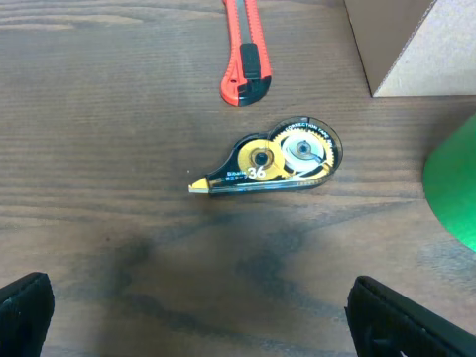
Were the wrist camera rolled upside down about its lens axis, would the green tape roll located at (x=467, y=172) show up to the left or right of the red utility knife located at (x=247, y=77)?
left
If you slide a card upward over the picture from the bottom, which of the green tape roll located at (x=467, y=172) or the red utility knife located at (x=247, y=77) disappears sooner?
the green tape roll
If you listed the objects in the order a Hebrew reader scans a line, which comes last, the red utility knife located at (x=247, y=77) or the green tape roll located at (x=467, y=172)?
the red utility knife
